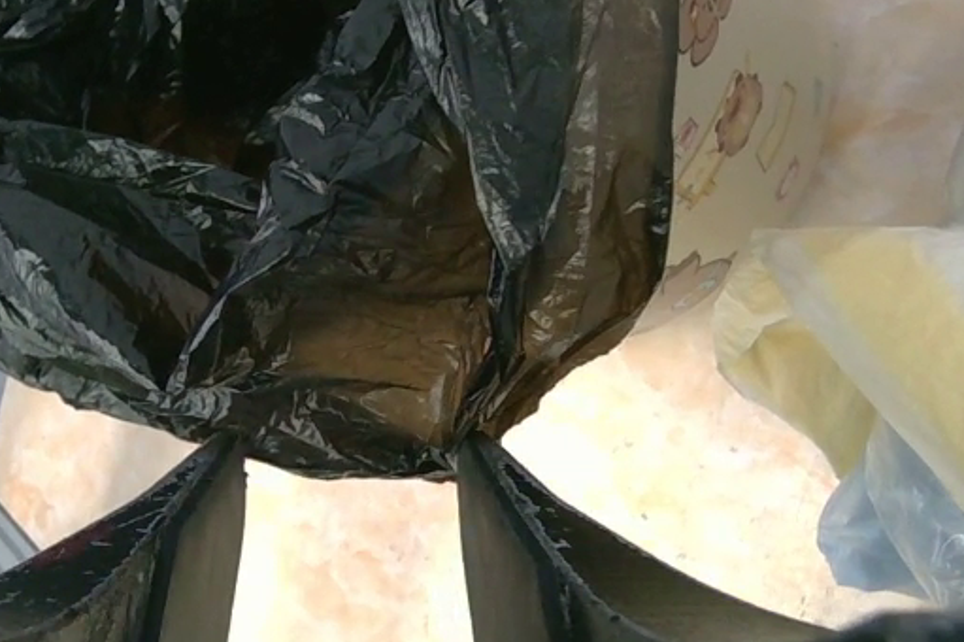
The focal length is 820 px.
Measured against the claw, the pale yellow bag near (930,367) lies right.
